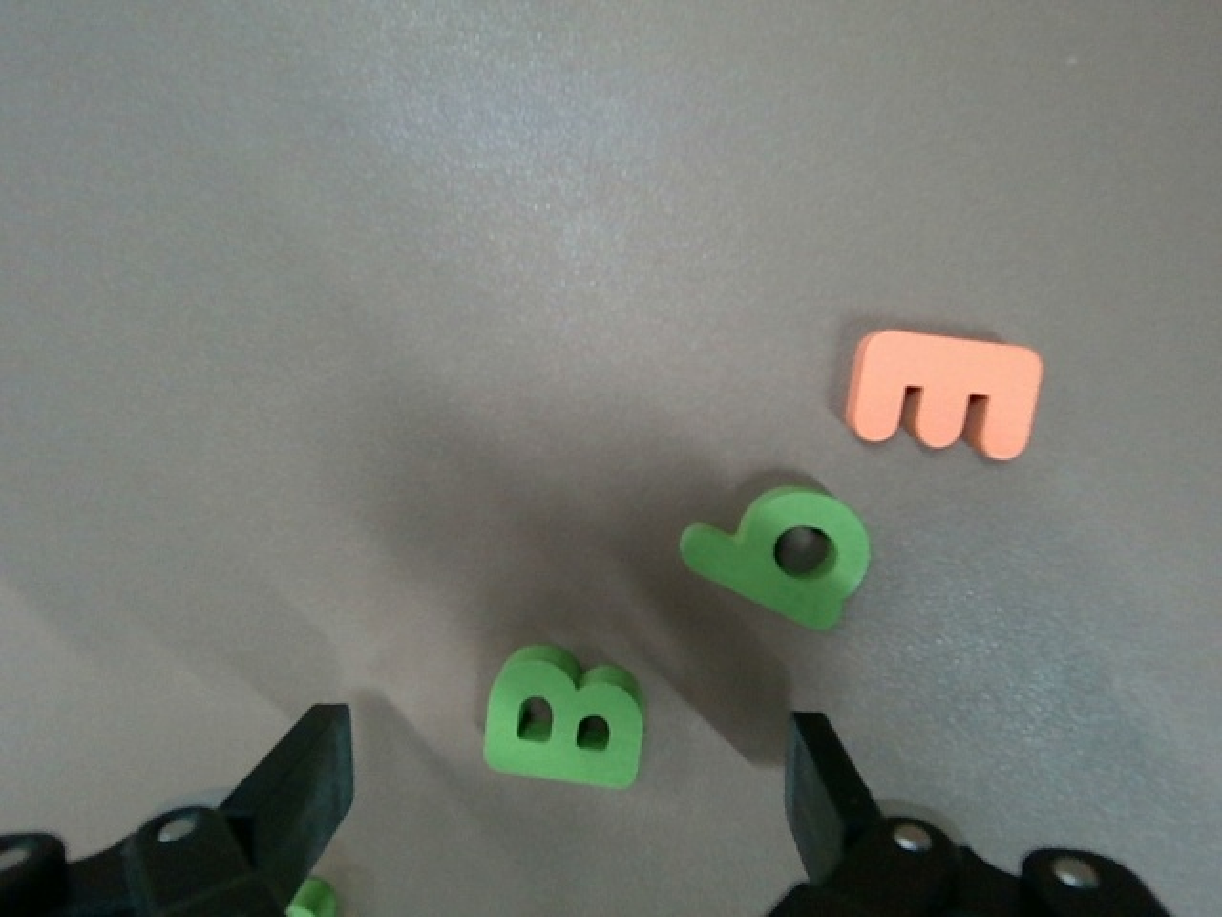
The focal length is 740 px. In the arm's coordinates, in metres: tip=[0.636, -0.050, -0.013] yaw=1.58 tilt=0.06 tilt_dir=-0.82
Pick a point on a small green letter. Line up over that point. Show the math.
Small green letter: pixel (562, 725)
Where the gripper would land: (570, 746)
Error right in the image ~ 0.001 m
Error up in the image ~ 0.013 m
Image right, in the arm's axes = (cos(yaw), sin(yaw)) = (cos(1.58), sin(1.58)) = (-0.009, 1.000)
Image up, in the arm's axes = (-sin(yaw), cos(yaw)) = (-1.000, -0.009)
Move = error right * image right + error up * image up = 0.001 * (-0.009, 1.000) + 0.013 * (-1.000, -0.009) = (-0.013, 0.001) m
New position = tip + move = (0.636, -0.050) + (-0.013, 0.001) = (0.623, -0.049) m
Distance to move = sqrt((-0.013)**2 + 0.001**2) = 0.013 m
Lined up already (within 0.02 m)? 0.013 < 0.02, so yes
